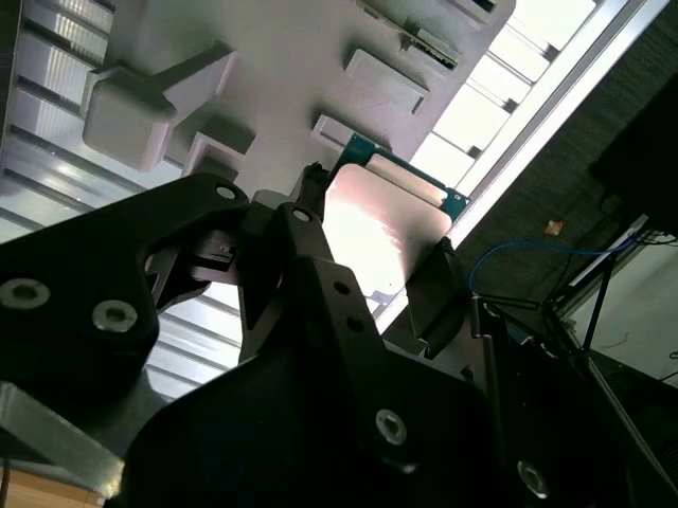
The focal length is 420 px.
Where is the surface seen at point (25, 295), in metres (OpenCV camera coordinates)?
(-0.047, 0.007, 0.063)

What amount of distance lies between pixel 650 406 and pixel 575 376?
189.7 centimetres

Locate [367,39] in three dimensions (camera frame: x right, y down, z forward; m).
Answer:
(0.019, -0.135, 0.266)

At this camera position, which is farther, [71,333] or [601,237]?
[601,237]

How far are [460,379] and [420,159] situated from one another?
241 millimetres

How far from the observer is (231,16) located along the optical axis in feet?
0.853

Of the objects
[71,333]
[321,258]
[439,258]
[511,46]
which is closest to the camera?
[71,333]

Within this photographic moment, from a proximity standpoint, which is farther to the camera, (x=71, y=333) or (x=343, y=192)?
(x=343, y=192)

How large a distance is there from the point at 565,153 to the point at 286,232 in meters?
1.227

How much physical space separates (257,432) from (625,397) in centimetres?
189.8

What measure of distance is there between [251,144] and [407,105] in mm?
113

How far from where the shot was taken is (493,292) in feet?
4.540

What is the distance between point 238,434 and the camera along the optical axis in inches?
2.41

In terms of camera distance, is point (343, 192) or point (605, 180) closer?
point (343, 192)

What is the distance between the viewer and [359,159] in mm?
154

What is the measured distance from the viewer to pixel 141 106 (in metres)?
0.157

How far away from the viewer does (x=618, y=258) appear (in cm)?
112.5

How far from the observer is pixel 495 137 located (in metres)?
0.303

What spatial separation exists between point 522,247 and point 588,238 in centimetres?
19.1

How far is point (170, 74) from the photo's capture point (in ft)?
0.623

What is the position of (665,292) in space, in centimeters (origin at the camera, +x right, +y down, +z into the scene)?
(94.6, 12.0, 119.5)

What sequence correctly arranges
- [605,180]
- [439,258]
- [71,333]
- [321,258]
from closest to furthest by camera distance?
[71,333], [321,258], [439,258], [605,180]

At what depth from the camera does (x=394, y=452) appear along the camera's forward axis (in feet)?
0.201
